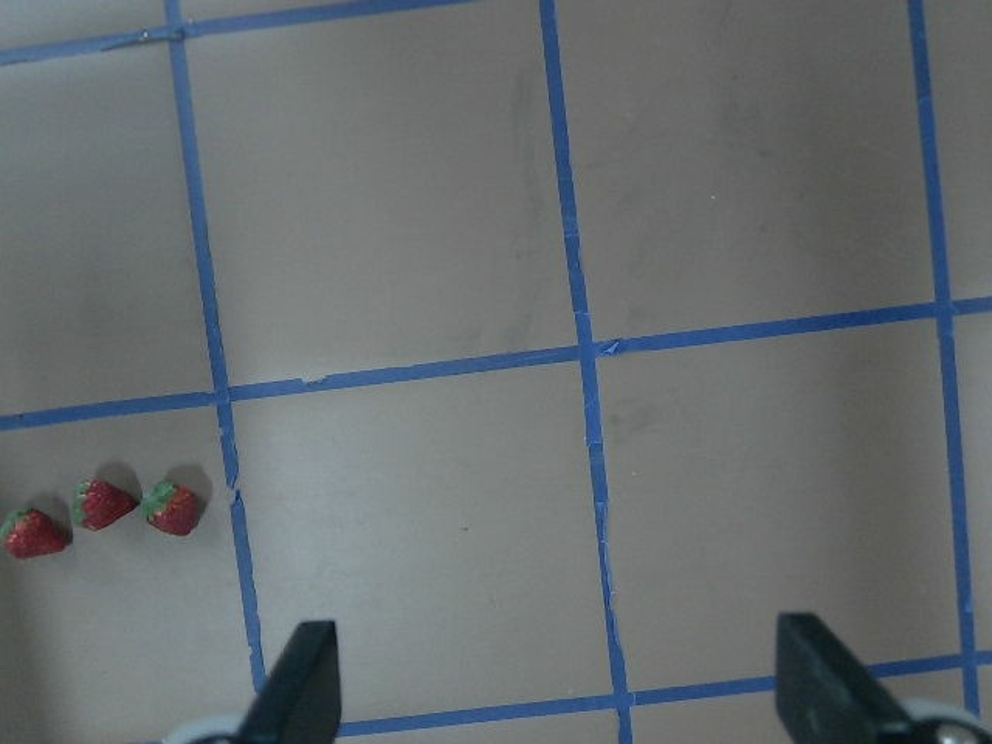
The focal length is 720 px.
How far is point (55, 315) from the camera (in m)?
0.478
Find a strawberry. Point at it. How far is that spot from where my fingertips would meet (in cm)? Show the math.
Where the fingertips would meet: at (552, 633), depth ~ 16.0 cm
Strawberry: at (28, 533), depth ~ 46.0 cm
Forward = object depth - fingertip depth = 46.0 - 16.0 = 30.0 cm
Right of the fingertips ~ -31.4 cm
Down from the fingertips ~ 4.5 cm
Distance = sqrt(forward**2 + right**2 + down**2) = sqrt(30.0**2 + (-31.4)**2 + 4.5**2) = 43.7 cm
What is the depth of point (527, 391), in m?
0.477
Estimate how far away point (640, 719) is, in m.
0.485
